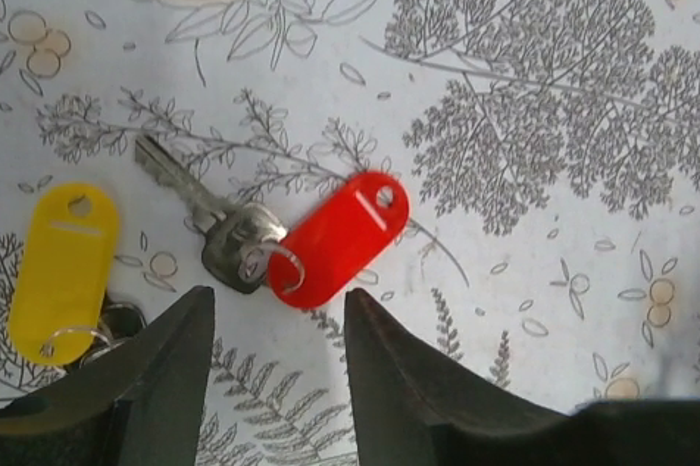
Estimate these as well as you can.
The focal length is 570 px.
[request] I need the approach-axis distance from the fingertips to the red-headed key near (338, 238). Give it in inches.
[reply] Approx. 0.8 in.
[request] What is the projected distance from the fingertips to the yellow-headed key near (68, 271) along the approach direction in inches?
[reply] Approx. 0.2 in.
[request] Hey, is the hand aimed at the yellow-headed key near (68, 271) to within about 1 in?
[reply] No.
